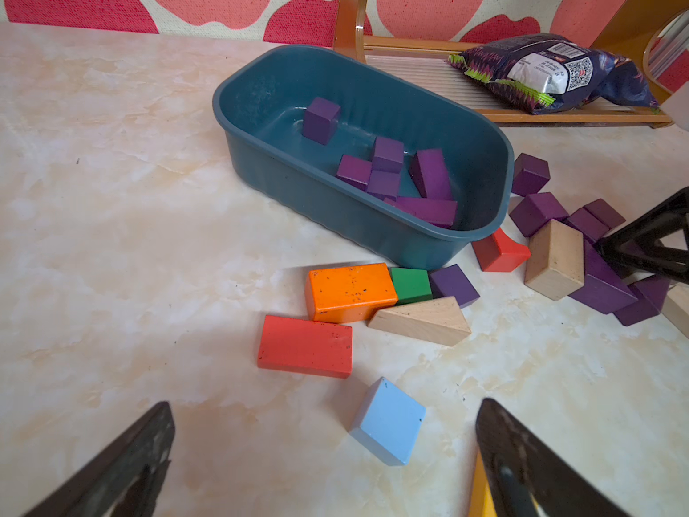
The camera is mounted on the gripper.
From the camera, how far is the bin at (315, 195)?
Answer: Close to 23.1 cm.
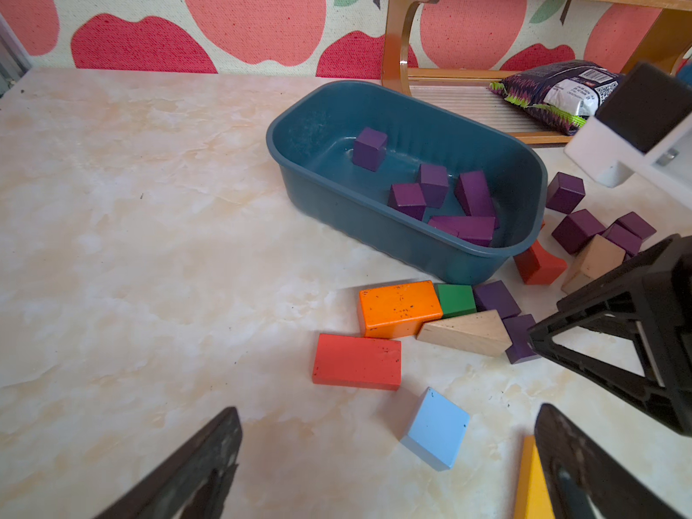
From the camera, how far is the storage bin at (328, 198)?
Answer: Close to 24.0 cm.
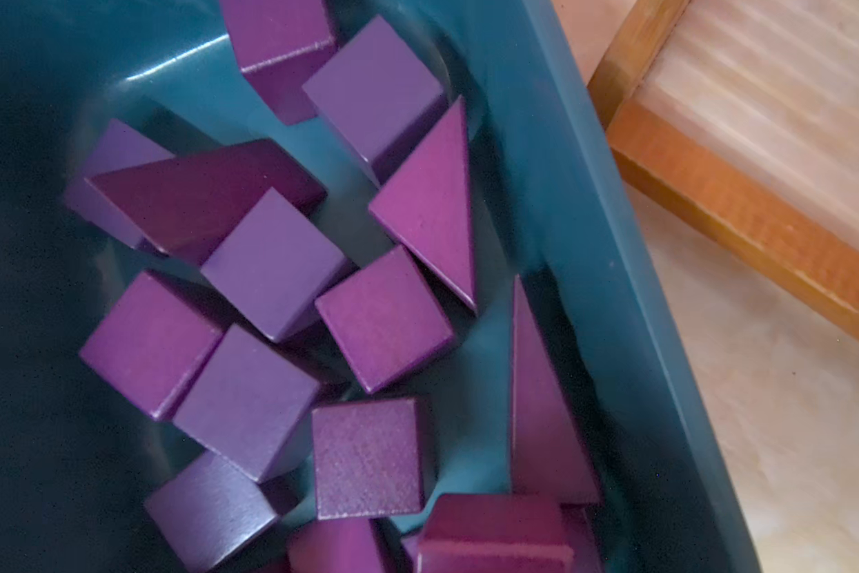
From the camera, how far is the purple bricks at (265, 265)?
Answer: Close to 13.1 cm.
